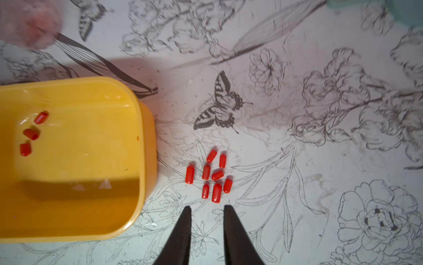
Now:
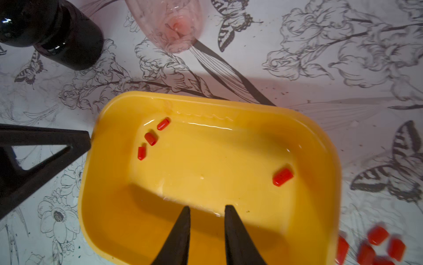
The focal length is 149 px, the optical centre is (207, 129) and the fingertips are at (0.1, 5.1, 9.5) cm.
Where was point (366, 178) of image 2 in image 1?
[202, 118]
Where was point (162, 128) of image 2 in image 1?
[40, 121]
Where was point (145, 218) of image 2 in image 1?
[42, 205]
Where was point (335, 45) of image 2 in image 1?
[169, 22]
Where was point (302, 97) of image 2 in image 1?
[153, 68]
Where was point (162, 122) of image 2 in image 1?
[38, 116]
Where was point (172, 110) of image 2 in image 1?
[45, 103]
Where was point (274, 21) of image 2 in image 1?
[123, 9]
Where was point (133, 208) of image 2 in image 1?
[27, 201]
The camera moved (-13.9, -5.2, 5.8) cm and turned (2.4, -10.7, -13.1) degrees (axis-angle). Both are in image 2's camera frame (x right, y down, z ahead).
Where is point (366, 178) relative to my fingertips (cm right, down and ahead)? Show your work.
Match in image 1: (202, 118)
Lens distortion: small
With the camera's turn undone = (202, 118) rotated by (-2.4, 10.7, 13.1) degrees = (232, 126)
Disparity in x = 232 - 366 = -134 px
Pixels from centre = 232 - 207 = 25 px
Depth = (focal length * move right - pixels from centre * move ahead) / disparity = (149 * (-13.9) - 25 * 5.8) / (-134) = (-2071.1 - 145) / (-134) = -2216.1 / (-134) = 16.5 cm
Right of the camera: about 17.7 cm
Down from the camera: about 5.1 cm
Offset = (right, down, depth) - fingertips = (17.7, 5.1, 16.5) - (0.1, 5.1, 9.5) = (17.6, 0.0, 7.0) cm
Would the fingertips close on that exact spot? no
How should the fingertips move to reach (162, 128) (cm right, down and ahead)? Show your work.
Match in image 1: (40, 121)
Lens distortion: small
With the camera's turn undone = (40, 121) rotated by (-2.4, 10.7, 13.1) degrees = (97, 99)
Disparity in x = 97 - 162 = -65 px
Pixels from centre = 97 - 207 = -110 px
Depth = (focal length * move right - pixels from centre * move ahead) / disparity = (149 * (-13.9) - (-110) * 5.8) / (-65) = (-2071.1 - (-638)) / (-65) = -1433.1 / (-65) = 22.0 cm
Right of the camera: about -6.8 cm
Down from the camera: about -0.2 cm
Offset = (right, down, depth) - fingertips = (-6.8, -0.2, 22.0) - (0.1, 5.1, 9.5) = (-6.9, -5.3, 12.5) cm
Would the fingertips close on that exact spot? no
